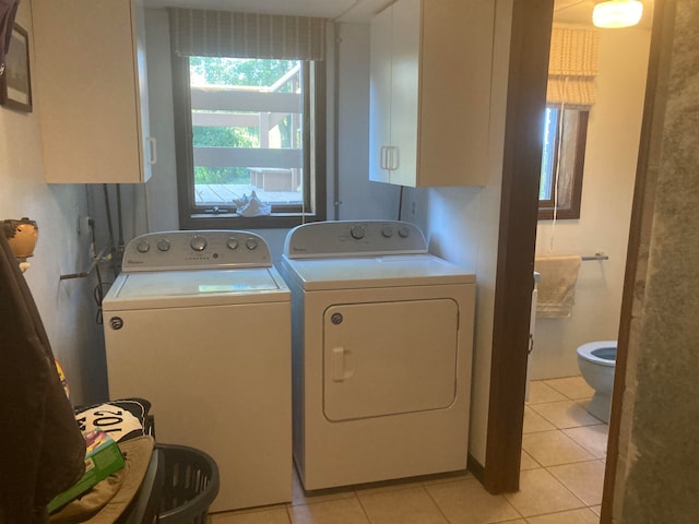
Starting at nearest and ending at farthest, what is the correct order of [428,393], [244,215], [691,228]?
[691,228], [428,393], [244,215]

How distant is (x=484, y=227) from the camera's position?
2.44 m

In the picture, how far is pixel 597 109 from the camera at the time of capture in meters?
3.37

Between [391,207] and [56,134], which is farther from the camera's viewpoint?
[391,207]

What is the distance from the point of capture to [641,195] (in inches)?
54.9

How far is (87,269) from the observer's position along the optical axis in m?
2.45

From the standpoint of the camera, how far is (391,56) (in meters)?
2.60

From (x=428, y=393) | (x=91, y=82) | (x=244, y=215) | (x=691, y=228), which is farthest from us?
(x=244, y=215)

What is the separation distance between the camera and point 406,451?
8.19 ft

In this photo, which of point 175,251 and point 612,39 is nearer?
point 175,251

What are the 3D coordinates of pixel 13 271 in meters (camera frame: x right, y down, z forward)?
(-0.53, 0.01, 0.90)

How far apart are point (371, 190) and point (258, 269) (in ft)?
3.01

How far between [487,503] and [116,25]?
237 cm

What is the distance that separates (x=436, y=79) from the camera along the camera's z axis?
2.32 meters

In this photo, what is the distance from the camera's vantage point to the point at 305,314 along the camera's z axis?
2.28 meters

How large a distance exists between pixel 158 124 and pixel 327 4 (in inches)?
40.5

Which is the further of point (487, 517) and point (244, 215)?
point (244, 215)

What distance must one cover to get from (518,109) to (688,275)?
3.79 feet

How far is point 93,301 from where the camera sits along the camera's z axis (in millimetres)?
2828

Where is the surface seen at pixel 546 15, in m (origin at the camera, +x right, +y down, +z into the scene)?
(0.73, -0.92, 2.11)

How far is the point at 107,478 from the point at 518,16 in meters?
2.02

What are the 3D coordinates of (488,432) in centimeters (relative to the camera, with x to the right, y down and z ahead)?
(60, 74, 246)

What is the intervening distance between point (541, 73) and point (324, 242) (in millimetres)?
1245
